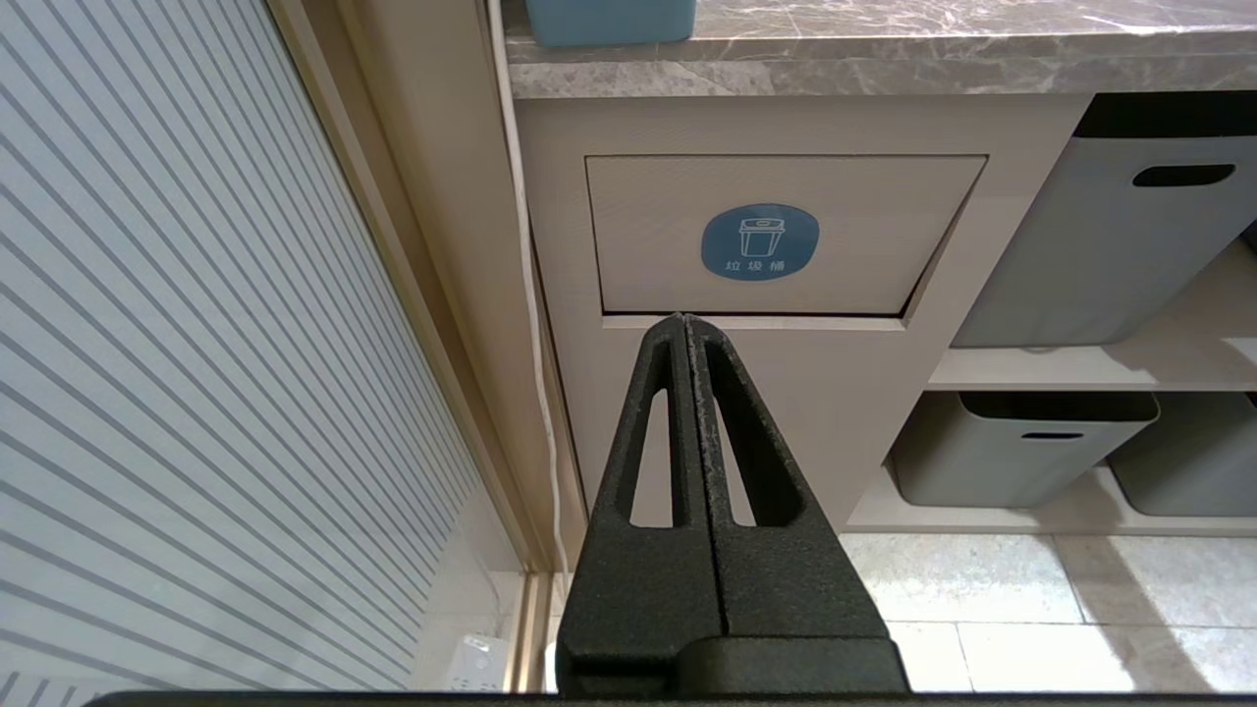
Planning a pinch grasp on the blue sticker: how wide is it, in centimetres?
10.1

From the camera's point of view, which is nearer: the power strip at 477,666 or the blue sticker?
blue sticker

